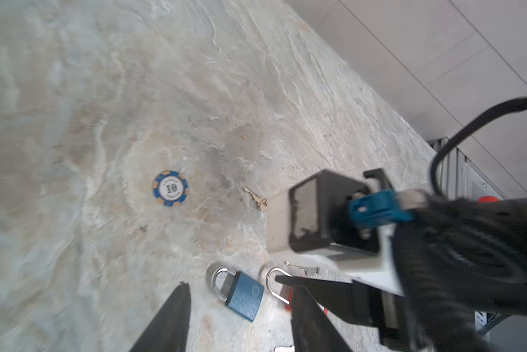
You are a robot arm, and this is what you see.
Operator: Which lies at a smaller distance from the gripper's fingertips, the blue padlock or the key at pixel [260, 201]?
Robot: The blue padlock.
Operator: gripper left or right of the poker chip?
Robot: Right.
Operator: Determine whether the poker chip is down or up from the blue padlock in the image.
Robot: Up.
